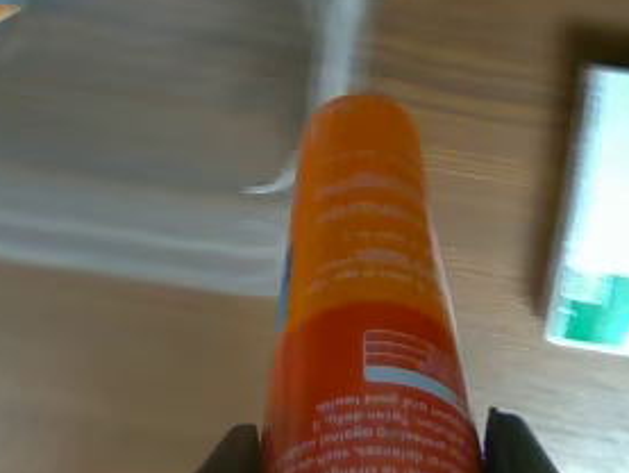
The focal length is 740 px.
The spot at 568,3 — depth, in mm? A rough figure will do. Tell me briefly. -> Its depth is about 318 mm.
Say which is nearer to the lens: the orange tube at 359,333 or the spot at 589,380. Tell me briefly. -> The orange tube at 359,333 is nearer the lens.
The spot at 69,14 — depth, in mm? A rough figure will do. Tell me briefly. -> It's 337 mm away.
Is the camera more than 200 mm away from the spot at 566,353? Yes or no? -> Yes.
From the camera, how far is the spot at 55,371, in mm? A rough figure will do. Tell me briefly. -> It's 380 mm away.
